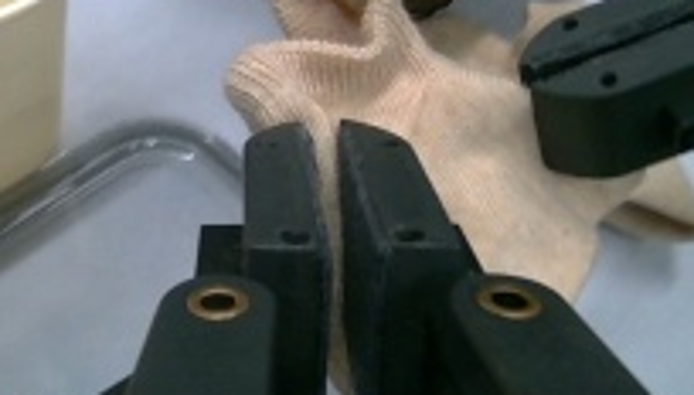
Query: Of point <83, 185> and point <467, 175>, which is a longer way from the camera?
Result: point <83, 185>
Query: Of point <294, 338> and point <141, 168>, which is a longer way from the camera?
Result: point <141, 168>
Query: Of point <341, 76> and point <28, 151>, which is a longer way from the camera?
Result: point <28, 151>
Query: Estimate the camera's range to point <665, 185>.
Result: 26.7 centimetres
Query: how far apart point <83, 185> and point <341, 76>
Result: 14.2 centimetres
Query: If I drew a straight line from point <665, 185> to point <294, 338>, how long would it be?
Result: 22.0 centimetres
